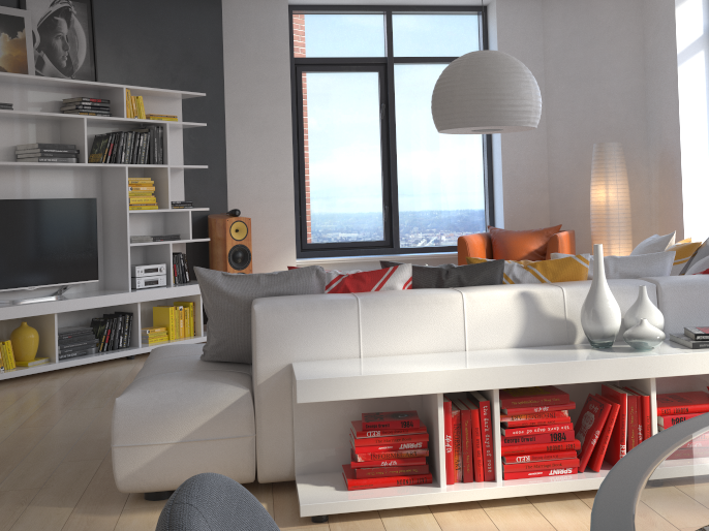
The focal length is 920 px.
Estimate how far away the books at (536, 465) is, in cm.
337.9
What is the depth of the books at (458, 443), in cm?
335.5
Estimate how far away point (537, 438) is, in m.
3.401
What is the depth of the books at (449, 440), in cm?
334.6
